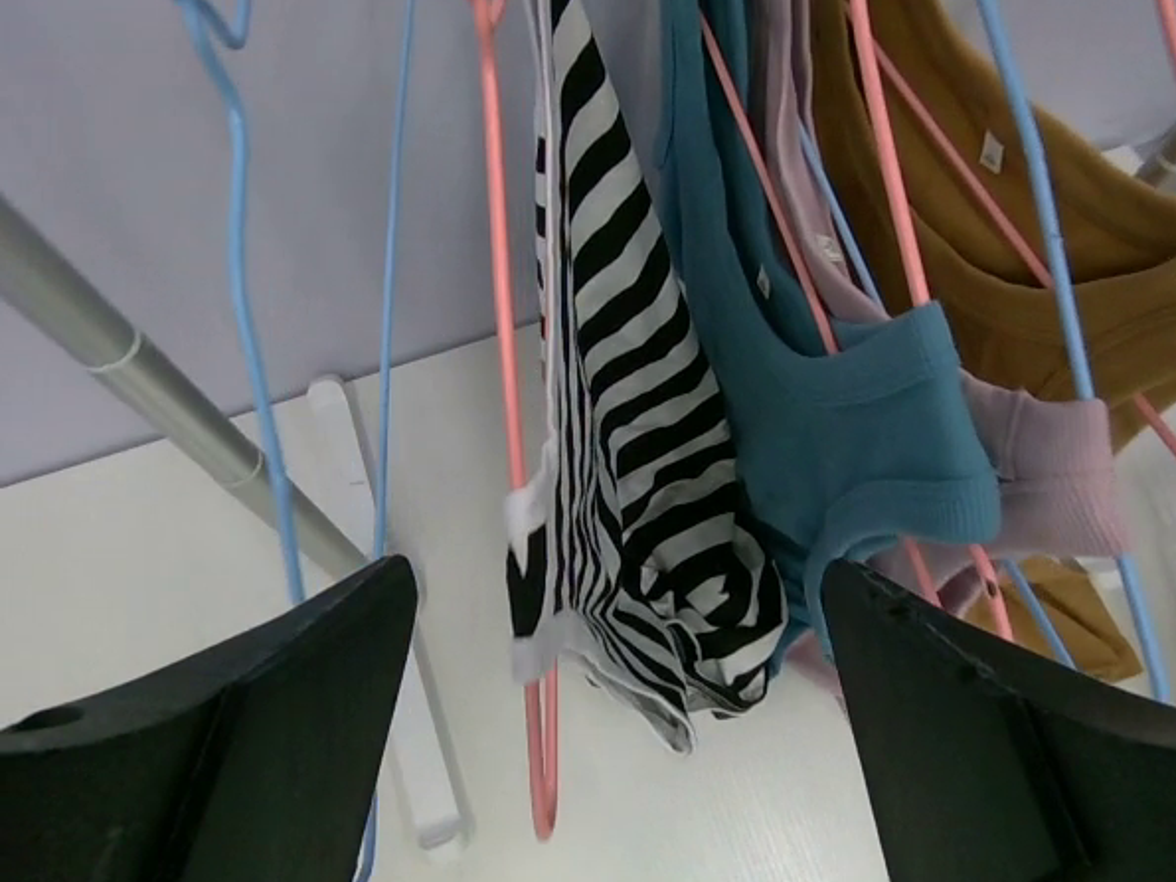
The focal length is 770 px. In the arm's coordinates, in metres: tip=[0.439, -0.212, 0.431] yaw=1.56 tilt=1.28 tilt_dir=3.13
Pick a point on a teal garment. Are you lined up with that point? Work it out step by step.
Teal garment: at (862, 455)
Going straight down, the gripper lands at: (628, 704)
Error right in the image ~ 0.080 m
Error up in the image ~ 0.070 m
Image right, in the arm's axes = (cos(yaw), sin(yaw)) = (cos(1.56), sin(1.56)) = (0.011, 1.000)
Image up, in the arm's axes = (-sin(yaw), cos(yaw)) = (-1.000, 0.011)
Move = error right * image right + error up * image up = 0.080 * (0.011, 1.000) + 0.070 * (-1.000, 0.011) = (-0.069, 0.081) m
Goal = tip + move = (0.439, -0.212) + (-0.069, 0.081) = (0.370, -0.131) m
Distance to move = sqrt((-0.069)**2 + 0.081**2) = 0.106 m
Lined up (within 0.02 m)? 0.106 >= 0.02, so no
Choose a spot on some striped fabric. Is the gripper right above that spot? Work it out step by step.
Striped fabric: at (639, 572)
Going straight down, the gripper lands at: (628, 704)
Error right in the image ~ 0.006 m
Error up in the image ~ 0.110 m
Image right, in the arm's axes = (cos(yaw), sin(yaw)) = (cos(1.56), sin(1.56)) = (0.011, 1.000)
Image up, in the arm's axes = (-sin(yaw), cos(yaw)) = (-1.000, 0.011)
Move = error right * image right + error up * image up = 0.006 * (0.011, 1.000) + 0.110 * (-1.000, 0.011) = (-0.110, 0.007) m
Goal = tip + move = (0.439, -0.212) + (-0.110, 0.007) = (0.329, -0.205) m
Distance to move = sqrt((-0.110)**2 + 0.007**2) = 0.110 m
Lined up (within 0.02 m)? 0.110 >= 0.02, so no
